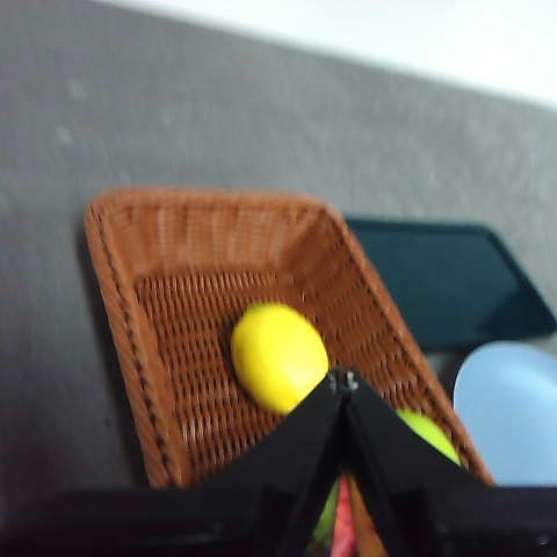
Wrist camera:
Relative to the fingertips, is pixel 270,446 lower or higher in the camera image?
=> lower
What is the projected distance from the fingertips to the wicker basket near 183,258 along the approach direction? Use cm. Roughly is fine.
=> 26 cm
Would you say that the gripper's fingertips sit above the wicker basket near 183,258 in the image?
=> no
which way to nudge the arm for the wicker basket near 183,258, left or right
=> left
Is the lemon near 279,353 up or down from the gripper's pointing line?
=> down
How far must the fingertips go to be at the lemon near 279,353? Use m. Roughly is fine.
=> 0.20 m
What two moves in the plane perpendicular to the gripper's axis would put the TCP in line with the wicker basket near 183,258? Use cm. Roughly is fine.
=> 12 cm to the left; 5 cm down
